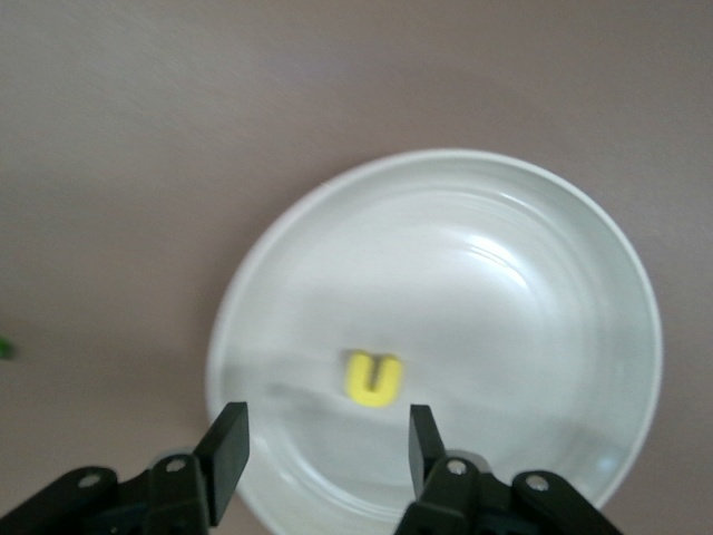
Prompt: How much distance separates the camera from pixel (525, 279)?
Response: 20.4 cm.

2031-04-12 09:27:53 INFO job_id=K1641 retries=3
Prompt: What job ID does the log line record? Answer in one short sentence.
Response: The job ID recorded is K1641.

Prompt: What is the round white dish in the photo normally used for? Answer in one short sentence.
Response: It is normally used for serving food.

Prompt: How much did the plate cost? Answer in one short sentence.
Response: The photo can't tell me what the plate cost.

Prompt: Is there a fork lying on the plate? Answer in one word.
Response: No

